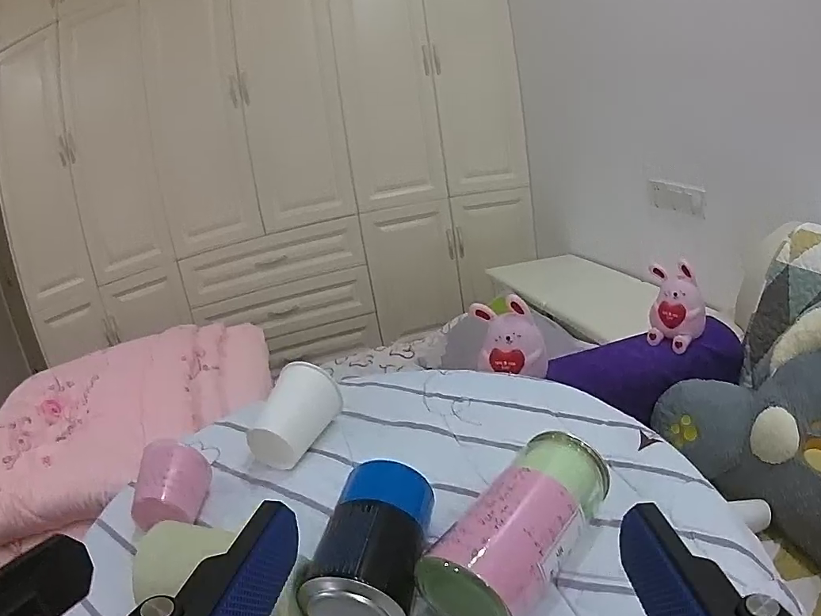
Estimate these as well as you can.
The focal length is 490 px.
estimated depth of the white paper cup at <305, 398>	437 mm
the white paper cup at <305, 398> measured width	58 mm
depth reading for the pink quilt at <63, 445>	807 mm
